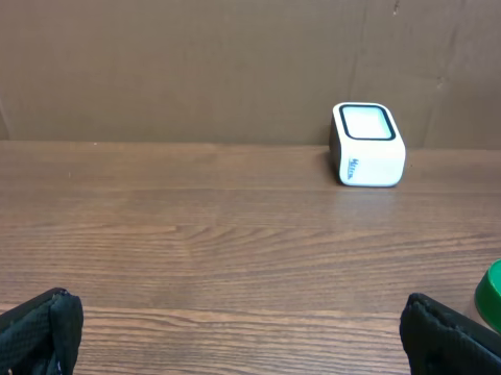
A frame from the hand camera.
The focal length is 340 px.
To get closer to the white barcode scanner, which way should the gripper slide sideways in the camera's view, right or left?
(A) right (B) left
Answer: A
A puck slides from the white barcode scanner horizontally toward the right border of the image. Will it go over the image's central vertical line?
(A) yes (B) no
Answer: B
